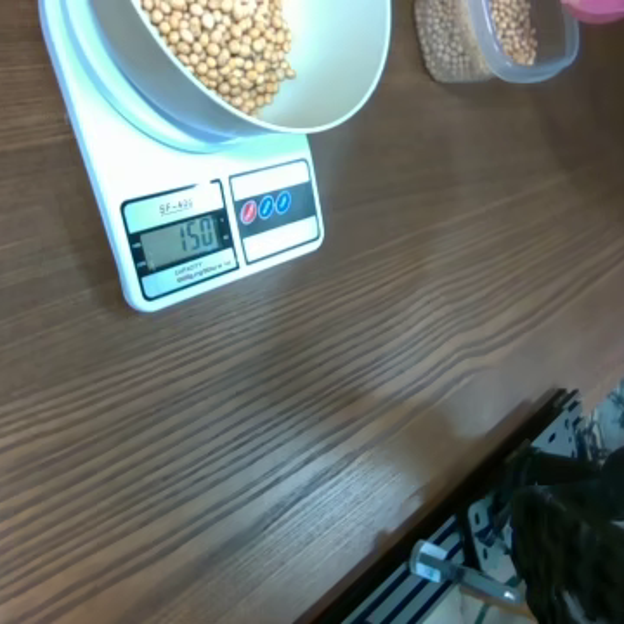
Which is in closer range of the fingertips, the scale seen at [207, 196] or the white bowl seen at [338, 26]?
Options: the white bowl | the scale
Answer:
the scale
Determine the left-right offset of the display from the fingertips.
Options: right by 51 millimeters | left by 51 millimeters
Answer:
left by 51 millimeters
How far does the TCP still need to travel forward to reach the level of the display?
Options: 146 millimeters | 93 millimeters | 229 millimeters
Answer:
229 millimeters
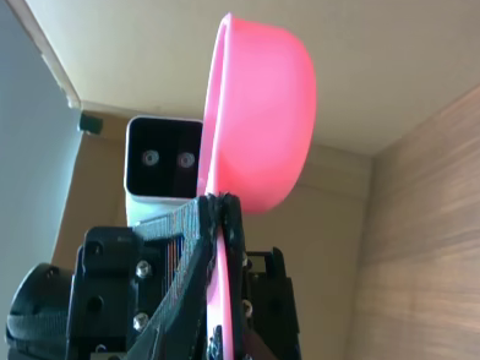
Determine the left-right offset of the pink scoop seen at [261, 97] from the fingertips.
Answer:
right by 18 millimeters
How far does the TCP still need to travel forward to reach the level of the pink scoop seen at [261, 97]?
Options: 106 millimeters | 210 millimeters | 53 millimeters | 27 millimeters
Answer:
53 millimeters
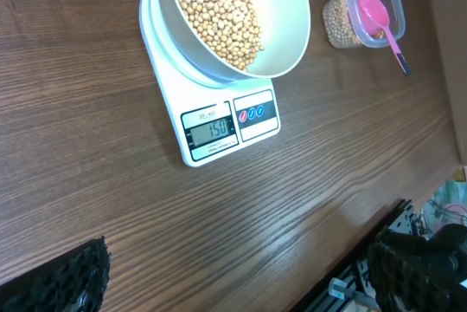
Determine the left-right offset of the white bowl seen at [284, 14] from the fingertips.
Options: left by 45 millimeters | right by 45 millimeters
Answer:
right by 45 millimeters
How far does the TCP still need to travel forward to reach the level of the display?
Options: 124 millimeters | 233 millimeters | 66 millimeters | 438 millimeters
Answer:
233 millimeters
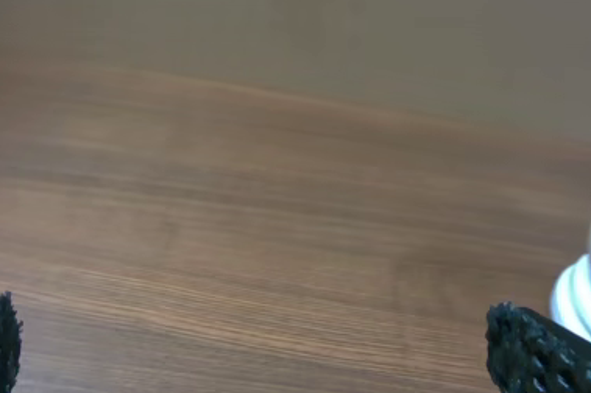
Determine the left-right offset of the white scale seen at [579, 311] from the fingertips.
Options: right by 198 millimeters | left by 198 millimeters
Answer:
right by 198 millimeters
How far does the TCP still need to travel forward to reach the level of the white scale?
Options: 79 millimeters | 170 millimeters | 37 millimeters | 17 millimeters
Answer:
170 millimeters
